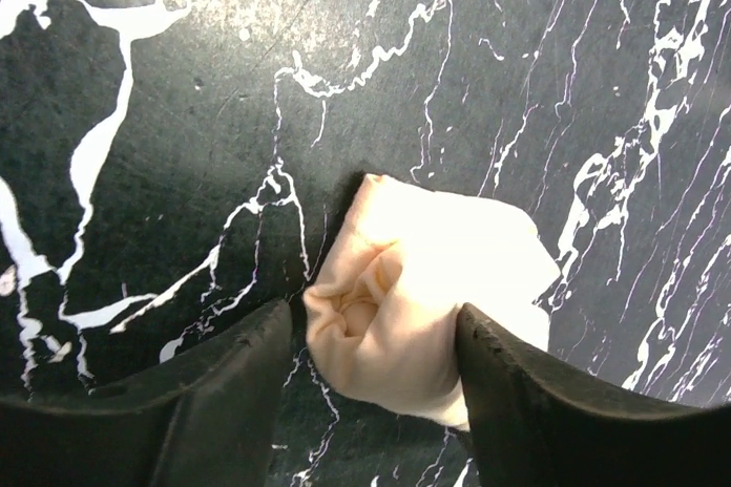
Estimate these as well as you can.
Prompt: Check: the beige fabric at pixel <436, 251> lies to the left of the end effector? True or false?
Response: False.

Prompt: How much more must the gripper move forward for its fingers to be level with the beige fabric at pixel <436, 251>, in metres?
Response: 0.009 metres.

